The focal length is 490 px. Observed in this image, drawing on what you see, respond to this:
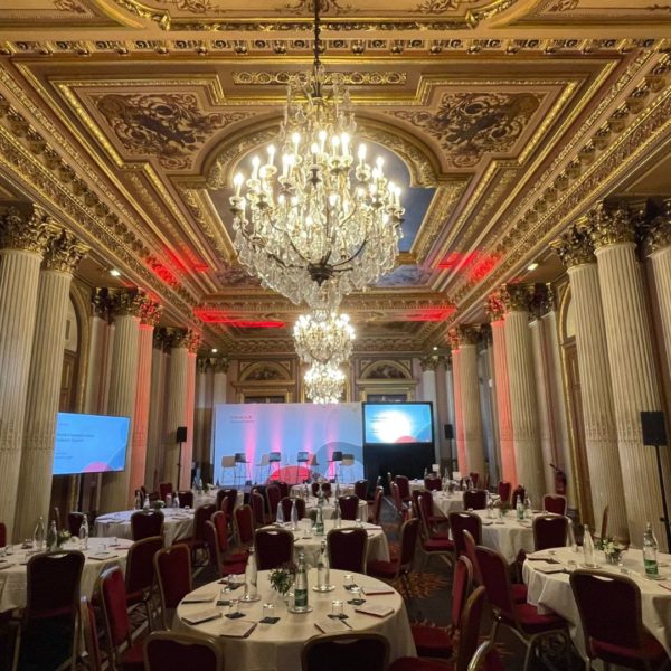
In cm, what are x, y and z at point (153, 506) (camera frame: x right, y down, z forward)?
(-273, 257, 738)

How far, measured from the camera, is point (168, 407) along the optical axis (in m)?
11.5

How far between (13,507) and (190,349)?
271 inches

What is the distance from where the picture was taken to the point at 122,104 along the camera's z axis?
5.16 m

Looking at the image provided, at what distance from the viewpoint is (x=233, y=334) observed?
15.8 m

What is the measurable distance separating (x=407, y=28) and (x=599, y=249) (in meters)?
3.67

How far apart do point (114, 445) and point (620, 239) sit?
315 inches

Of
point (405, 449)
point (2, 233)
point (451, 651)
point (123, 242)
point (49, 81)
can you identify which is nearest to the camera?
point (451, 651)

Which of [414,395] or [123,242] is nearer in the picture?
[123,242]

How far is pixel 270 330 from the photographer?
15.7 metres

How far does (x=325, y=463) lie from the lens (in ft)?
48.7

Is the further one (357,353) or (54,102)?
(357,353)

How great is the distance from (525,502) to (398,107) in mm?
5374

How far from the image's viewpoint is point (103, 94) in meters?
4.95

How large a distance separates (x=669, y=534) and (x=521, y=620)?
2.55 metres

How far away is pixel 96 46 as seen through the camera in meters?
4.14

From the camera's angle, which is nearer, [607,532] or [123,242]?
[607,532]

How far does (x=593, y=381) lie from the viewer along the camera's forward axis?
6.38 meters

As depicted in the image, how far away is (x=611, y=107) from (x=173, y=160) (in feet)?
16.6

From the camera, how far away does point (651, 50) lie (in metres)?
4.28

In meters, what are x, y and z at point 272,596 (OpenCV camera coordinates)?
(-0.40, 1.67, 3.13)

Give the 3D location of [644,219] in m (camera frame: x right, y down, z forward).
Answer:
(3.77, -1.41, 5.98)

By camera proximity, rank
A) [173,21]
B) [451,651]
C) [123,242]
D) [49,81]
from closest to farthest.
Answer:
[451,651] → [173,21] → [49,81] → [123,242]
